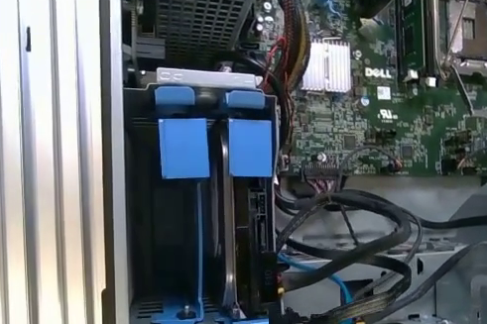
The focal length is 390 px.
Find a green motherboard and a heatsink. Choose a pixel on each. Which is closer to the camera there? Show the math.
Green motherboard: pixel (422, 123), depth ≈ 36.3 cm
Heatsink: pixel (326, 73), depth ≈ 32.9 cm
Compare the depths: 32.9 < 36.3
Closer to the camera: heatsink
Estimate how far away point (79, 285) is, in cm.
30.3
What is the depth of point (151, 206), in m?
0.304
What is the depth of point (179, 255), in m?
0.307
